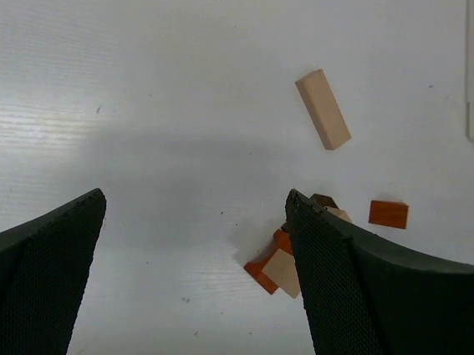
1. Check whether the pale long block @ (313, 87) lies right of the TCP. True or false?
true
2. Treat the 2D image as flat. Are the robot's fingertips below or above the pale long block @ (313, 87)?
below
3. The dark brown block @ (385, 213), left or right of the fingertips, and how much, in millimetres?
229 mm to the right
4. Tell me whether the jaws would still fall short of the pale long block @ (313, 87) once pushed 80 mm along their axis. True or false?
true
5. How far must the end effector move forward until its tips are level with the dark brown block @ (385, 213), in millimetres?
about 124 mm
